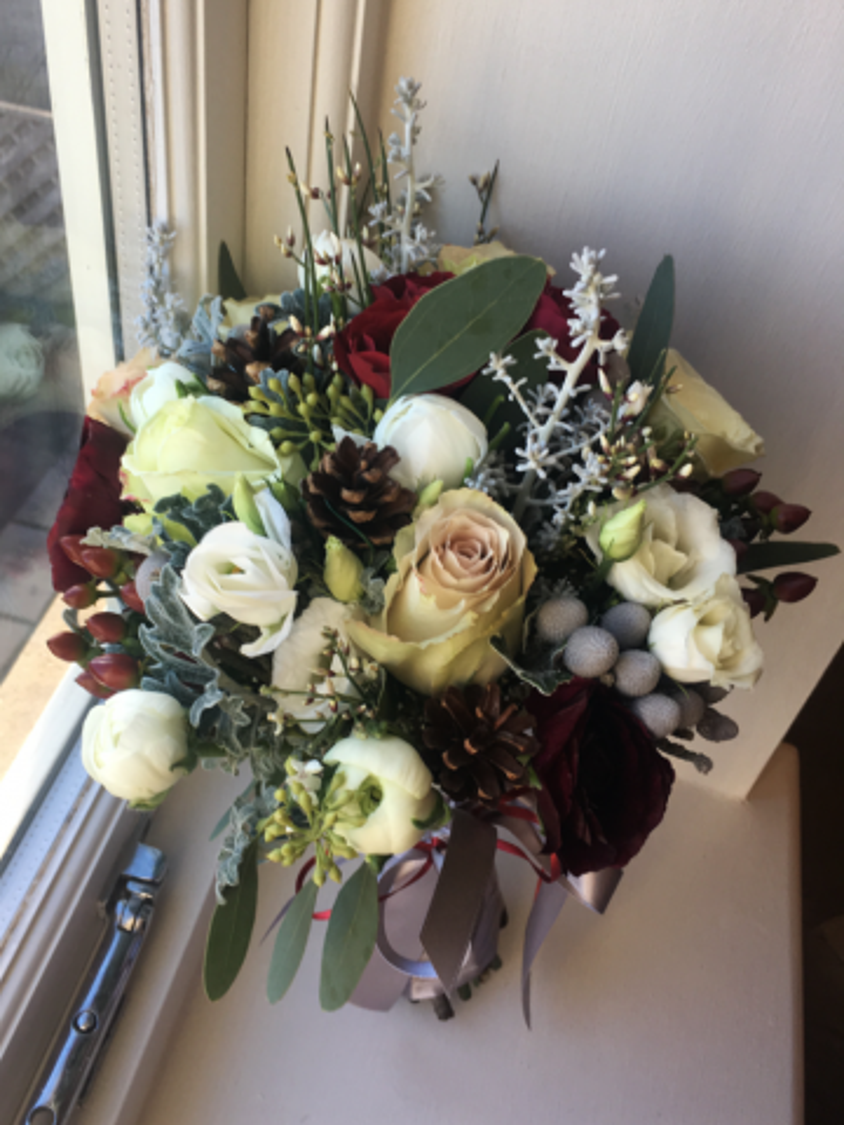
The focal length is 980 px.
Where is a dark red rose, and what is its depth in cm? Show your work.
Pixel: (596, 776)
Edges: (577, 680), (613, 866)
Size in the image = √((613 - 577)² + (866 - 680)²) = 189 px
Real size ≈ 6.2 cm
Depth = focal length × real size / size in the image = 980 × 6.2 / 189 = 32.1 cm
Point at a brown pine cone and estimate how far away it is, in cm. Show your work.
Pixel: (477, 744)
Edges: (453, 687), (498, 800)
Size in the image = √((498 - 453)² + (800 - 687)²) = 122 px
Real size ≈ 3.9 cm
Depth = focal length × real size / size in the image = 980 × 3.9 / 122 = 31.3 cm
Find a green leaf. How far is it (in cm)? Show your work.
Pixel: (233, 929)
Edges: (212, 999), (256, 844)
Size in the image = √((256 - 212)² + (999 - 844)²) = 161 px
Real size ≈ 6.0 cm
Depth = focal length × real size / size in the image = 980 × 6.0 / 161 = 36.5 cm
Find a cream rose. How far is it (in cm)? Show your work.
Pixel: (451, 596)
Edges: (409, 685), (495, 505)
Size in the image = √((495 - 409)² + (685 - 505)²) = 199 px
Real size ≈ 6.2 cm
Depth = focal length × real size / size in the image = 980 × 6.2 / 199 = 30.5 cm
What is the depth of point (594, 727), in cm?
32.3
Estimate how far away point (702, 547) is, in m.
0.329
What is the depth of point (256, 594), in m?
0.284
